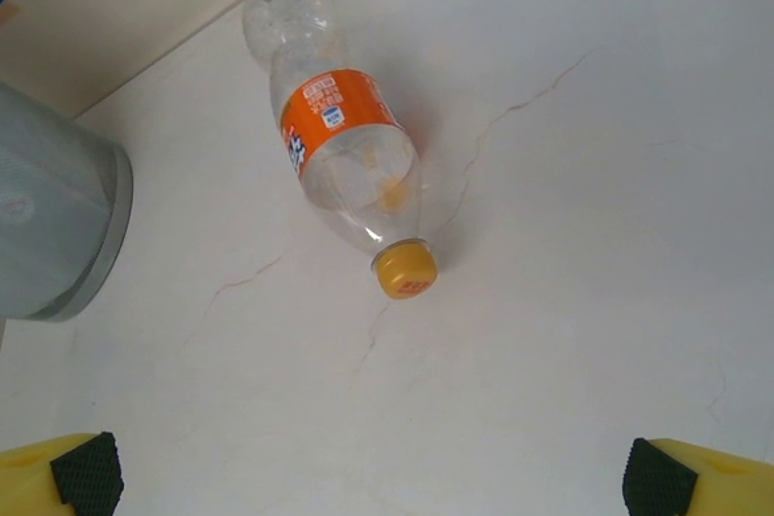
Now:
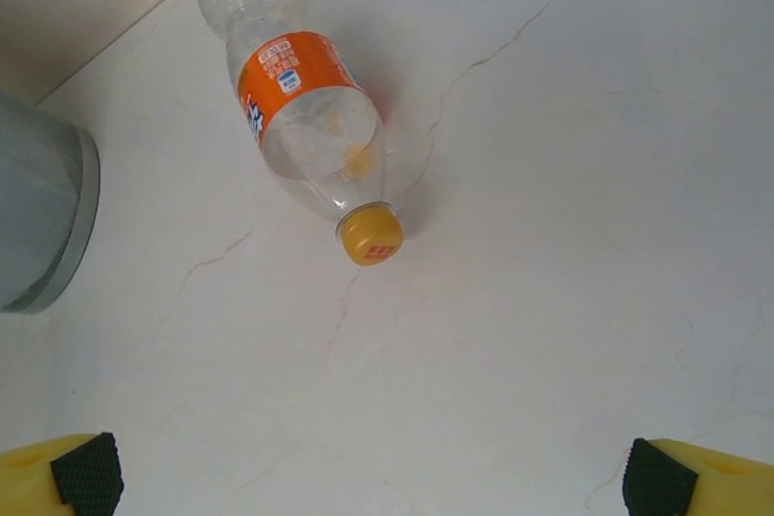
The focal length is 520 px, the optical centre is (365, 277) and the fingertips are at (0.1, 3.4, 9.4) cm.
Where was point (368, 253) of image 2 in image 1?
[402, 288]
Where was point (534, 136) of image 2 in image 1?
[569, 181]
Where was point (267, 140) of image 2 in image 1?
[307, 172]
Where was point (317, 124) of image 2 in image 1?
[356, 158]
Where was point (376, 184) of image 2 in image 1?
[411, 219]
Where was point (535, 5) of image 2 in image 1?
[574, 56]
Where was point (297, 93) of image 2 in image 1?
[340, 128]
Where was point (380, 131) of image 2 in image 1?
[416, 166]
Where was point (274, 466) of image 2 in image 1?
[293, 492]
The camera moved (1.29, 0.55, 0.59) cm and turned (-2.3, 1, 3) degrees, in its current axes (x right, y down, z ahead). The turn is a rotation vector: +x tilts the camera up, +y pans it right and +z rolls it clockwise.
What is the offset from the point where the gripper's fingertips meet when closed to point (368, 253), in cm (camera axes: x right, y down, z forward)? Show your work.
Same point in image 1: (402, 288)
Lens distortion: small
Corrected for the turn = (402, 288) rotated by (2.3, -1, -3) degrees = (393, 265)
Disparity in x = 393 − 368 = 25 px
Pixels from centre = 393 − 365 = 28 px
Depth = (focal length × move right − pixels from centre × move ahead) ÷ disparity = (520 × 1.29 − 28 × 0.59) ÷ 25 = (670.8 − 16.52) ÷ 25 = 654.28 ÷ 25 = 26.2 cm
Right of the camera = (x − centre x) × depth ÷ focal length = (368 − 365) × 26.2 ÷ 520 = 0.2 cm
Down from the camera = (y − centre y) × depth ÷ focal length = (253 − 277) × 26.2 ÷ 520 = -1.2 cm
Offset = (right, down, depth) − fingertips = (0.2, -1.2, 26.2) − (0.1, 3.4, 9.4) = (0.1, -4.6, 16.8) cm
Between the fingers? no
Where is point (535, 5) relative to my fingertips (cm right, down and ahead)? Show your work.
Same point in image 1: (574, 56)
Lens distortion: small
Corrected for the turn = (574, 56) rotated by (2.3, -1, -3) degrees = (555, 22)
Disparity in x = 555 − 535 = 20 px
Pixels from centre = 555 − 365 = 190 px
Depth = (focal length × move right − pixels from centre × move ahead) ÷ disparity = (520 × 1.29 − 190 × 0.59) ÷ 20 = (670.8 − 112.1) ÷ 20 = 558.7 ÷ 20 = 27.9 cm
Right of the camera ≈ 9.3 cm
Down from the camera ≈ -14.7 cm
Offset = (right, down, depth) − fingertips = (9.3, -14.7, 27.9) − (0.1, 3.4, 9.4) = (9.2, -18.1, 18.5) cm
Between the fingers? no
